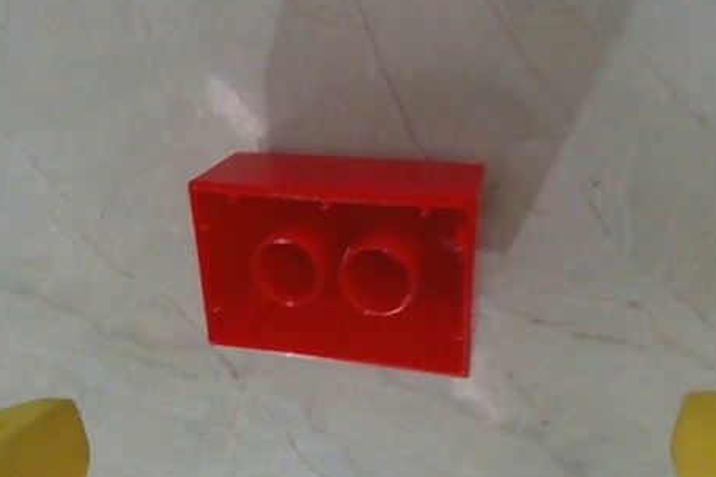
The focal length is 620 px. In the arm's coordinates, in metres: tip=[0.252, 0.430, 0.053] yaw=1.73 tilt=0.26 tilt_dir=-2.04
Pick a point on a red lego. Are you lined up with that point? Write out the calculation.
Red lego: at (335, 265)
Spot straight below the gripper: (396, 368)
Error right in the image ~ -0.012 m
Error up in the image ~ 0.016 m
Image right, in the arm's axes = (cos(yaw), sin(yaw)) = (cos(1.73), sin(1.73)) = (-0.159, 0.987)
Image up, in the arm's axes = (-sin(yaw), cos(yaw)) = (-0.987, -0.159)
Move = error right * image right + error up * image up = -0.012 * (-0.159, 0.987) + 0.016 * (-0.987, -0.159) = (-0.014, -0.014) m
New position = tip + move = (0.252, 0.430) + (-0.014, -0.014) = (0.238, 0.416) m
Length of the move = sqrt((-0.014)**2 + (-0.014)**2) = 0.01980 m
Lined up (within 0.02 m)? 0.01980 < 0.02, so yes
